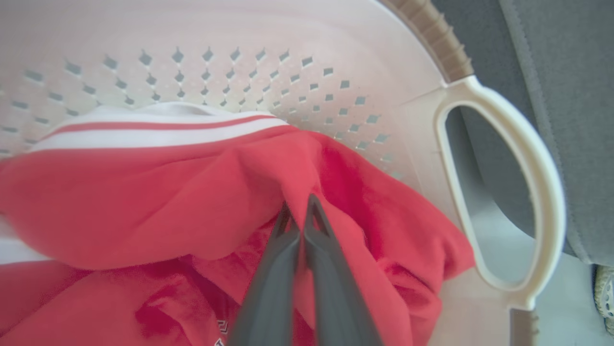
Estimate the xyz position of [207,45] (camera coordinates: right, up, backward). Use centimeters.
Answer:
(-5.3, 7.2, -12.1)

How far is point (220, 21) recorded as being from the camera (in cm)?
10.8

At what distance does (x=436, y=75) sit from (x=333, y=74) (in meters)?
0.052

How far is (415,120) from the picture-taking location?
0.374 ft

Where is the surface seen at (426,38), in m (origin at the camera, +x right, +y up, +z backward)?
(0.045, 0.056, -0.089)

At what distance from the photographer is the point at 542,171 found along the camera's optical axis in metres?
0.077

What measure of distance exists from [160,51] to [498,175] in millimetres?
316

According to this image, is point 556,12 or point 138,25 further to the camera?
point 556,12

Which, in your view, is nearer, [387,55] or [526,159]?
[526,159]

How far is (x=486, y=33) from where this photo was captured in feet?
0.693

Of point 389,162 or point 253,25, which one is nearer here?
point 253,25

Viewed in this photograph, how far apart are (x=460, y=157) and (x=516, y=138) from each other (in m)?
0.236

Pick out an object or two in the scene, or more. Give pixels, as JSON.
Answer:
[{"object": "basket wall", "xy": [240, 48]}, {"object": "red clothing", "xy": [144, 192]}]

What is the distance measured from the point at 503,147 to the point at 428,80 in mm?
201

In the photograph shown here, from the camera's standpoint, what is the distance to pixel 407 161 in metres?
0.127

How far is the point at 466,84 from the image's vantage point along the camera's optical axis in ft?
0.287

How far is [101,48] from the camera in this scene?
0.101 meters

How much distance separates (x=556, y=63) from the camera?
0.181 m
